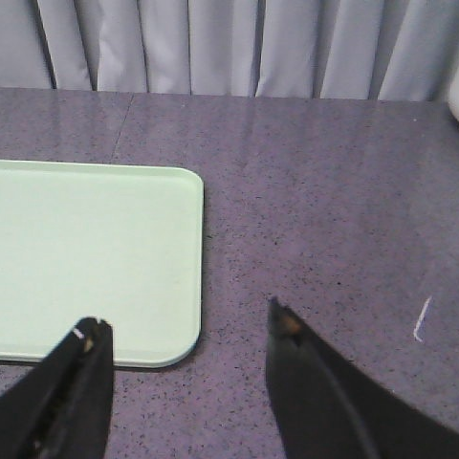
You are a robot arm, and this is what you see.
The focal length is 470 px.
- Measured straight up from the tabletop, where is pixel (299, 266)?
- 0 mm
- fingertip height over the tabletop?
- 195 mm
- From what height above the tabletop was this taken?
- 291 mm
